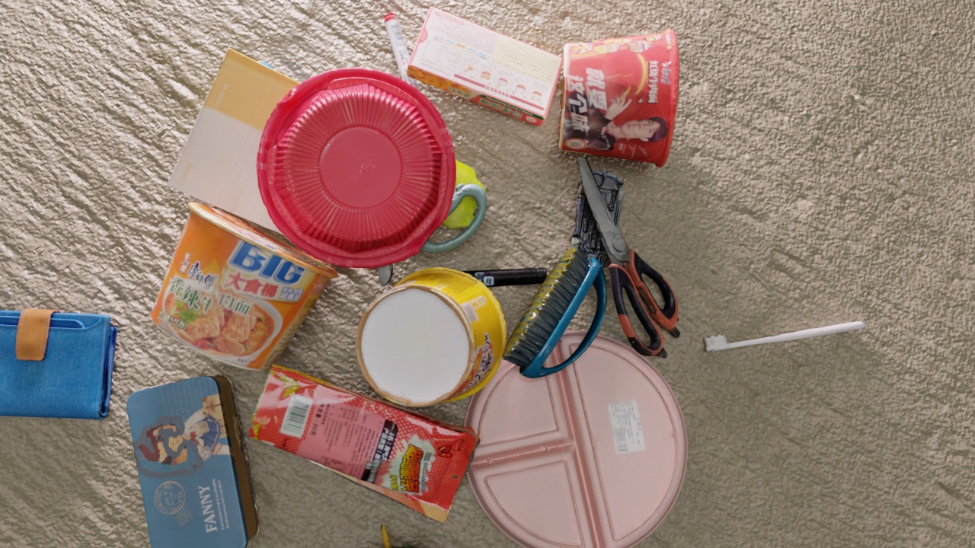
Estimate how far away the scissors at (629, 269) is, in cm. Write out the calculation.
Edge pixels: (586, 158), (640, 353)
True span parallel to the image plane ~ 21.1 cm
Apparent span = sqrt((640 - 586)**2 + (353 - 158)**2) = 202 px
Focal length ~ 700 px
Depth = focal length * true span / apparent span = 700 * 21.1 / 202 = 73.1 cm
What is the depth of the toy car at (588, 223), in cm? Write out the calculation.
Edge pixels: (603, 170), (591, 257)
True span parallel to the image plane ~ 9.3 cm
Apparent span = sqrt((603 - 591)**2 + (257 - 170)**2) = 88 px
Depth = focal length * true span / apparent span = 700 * 9.3 / 88 = 74.0 cm
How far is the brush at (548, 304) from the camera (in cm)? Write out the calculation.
Edge pixels: (598, 260), (526, 377)
True span parallel to the image plane ~ 13.6 cm
Apparent span = sqrt((598 - 526)**2 + (377 - 260)**2) = 137 px
Depth = focal length * true span / apparent span = 700 * 13.6 / 137 = 69.5 cm
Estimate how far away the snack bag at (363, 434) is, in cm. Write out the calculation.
Edge pixels: (258, 398), (461, 478)
True span parallel to the image plane ~ 20.8 cm
Apparent span = sqrt((461 - 258)**2 + (478 - 398)**2) = 218 px
Depth = focal length * true span / apparent span = 700 * 20.8 / 218 = 66.8 cm
